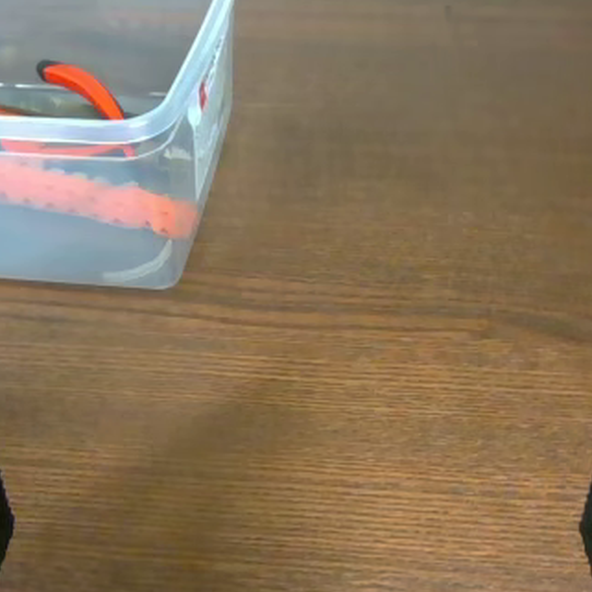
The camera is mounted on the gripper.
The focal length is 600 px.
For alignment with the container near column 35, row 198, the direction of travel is left.
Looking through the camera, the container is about 235 mm away.
